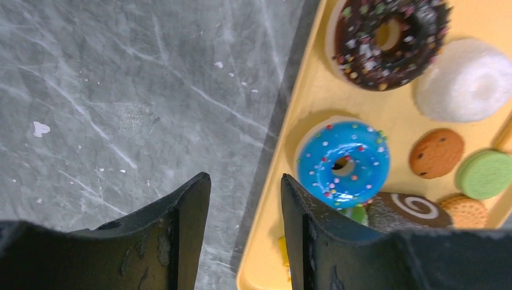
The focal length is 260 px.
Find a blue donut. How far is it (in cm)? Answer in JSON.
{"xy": [345, 139], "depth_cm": 17.0}
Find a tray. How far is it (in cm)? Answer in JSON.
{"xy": [326, 98], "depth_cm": 18.6}
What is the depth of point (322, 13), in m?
0.157
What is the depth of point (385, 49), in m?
0.156
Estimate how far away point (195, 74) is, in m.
0.176
